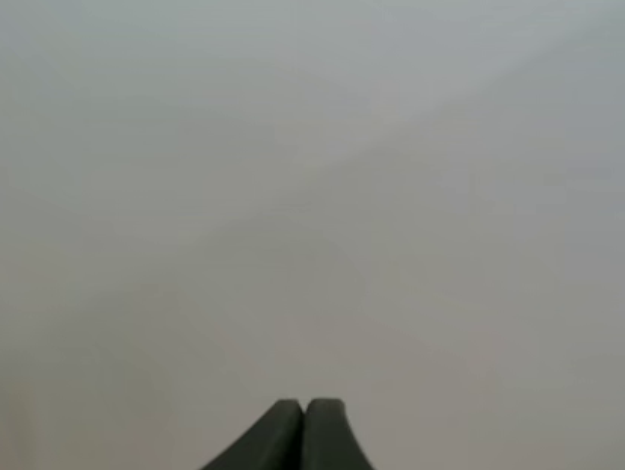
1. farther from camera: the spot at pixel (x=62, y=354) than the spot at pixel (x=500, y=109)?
Yes.
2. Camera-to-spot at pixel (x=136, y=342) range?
398 millimetres.
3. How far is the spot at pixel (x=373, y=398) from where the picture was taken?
395 millimetres.
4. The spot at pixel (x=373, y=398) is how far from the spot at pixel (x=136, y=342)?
163 millimetres.
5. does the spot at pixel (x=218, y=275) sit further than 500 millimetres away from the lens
No.
